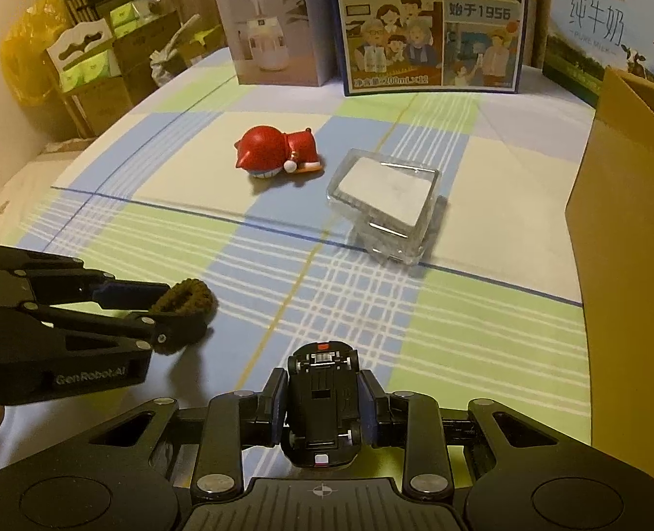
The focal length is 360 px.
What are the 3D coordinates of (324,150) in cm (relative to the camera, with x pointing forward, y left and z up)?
(32.5, 0.2, 10.6)

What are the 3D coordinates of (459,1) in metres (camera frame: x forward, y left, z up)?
(0.298, -0.142, 0.288)

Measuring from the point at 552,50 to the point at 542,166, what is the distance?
277 mm

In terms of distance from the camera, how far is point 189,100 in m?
0.463

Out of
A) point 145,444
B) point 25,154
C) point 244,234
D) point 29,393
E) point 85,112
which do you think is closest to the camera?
point 145,444

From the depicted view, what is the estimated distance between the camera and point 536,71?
437 millimetres

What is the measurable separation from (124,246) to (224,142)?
0.506 ft

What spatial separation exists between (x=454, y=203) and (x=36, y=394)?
278 mm

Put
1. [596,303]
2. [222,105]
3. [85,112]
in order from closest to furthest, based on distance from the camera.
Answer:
[596,303]
[222,105]
[85,112]

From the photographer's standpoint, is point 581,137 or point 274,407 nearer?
point 274,407

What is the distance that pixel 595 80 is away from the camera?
33.4cm

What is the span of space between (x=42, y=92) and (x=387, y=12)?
145.6cm

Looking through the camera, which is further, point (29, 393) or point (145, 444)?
point (29, 393)

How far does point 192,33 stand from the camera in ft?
3.107

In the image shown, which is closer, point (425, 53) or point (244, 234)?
point (244, 234)

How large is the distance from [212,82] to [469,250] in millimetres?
468

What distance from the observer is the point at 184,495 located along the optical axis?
2.04 inches

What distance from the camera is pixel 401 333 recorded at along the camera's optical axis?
0.654 ft

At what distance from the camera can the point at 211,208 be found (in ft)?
0.963

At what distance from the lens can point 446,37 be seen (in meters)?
0.333

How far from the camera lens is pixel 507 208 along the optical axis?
253mm

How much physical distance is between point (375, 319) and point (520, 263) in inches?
4.21

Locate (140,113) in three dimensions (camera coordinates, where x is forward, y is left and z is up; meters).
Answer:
(0.475, 0.283, 0.240)
